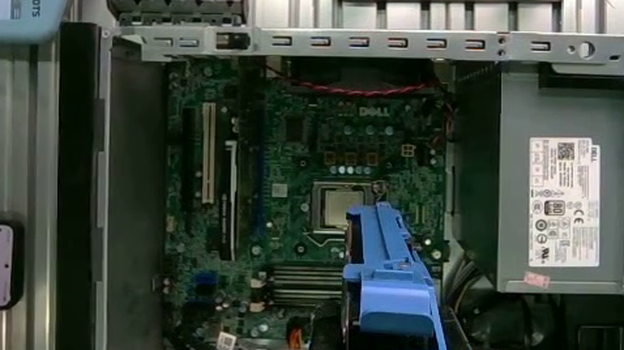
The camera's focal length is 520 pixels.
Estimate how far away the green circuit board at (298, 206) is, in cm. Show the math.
True size ≈ 24.1 cm
Edge pixels: (167, 204), (444, 209)
Size in pixels = √((444 − 167)² + (209 − 204)²) = 277 px
Distance = focal length × true size ÷ size in pixels = 520 × 24.1 ÷ 277 = 45.2 cm
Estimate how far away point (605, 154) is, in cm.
30.8
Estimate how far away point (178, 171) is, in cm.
44.9
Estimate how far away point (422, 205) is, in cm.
45.0
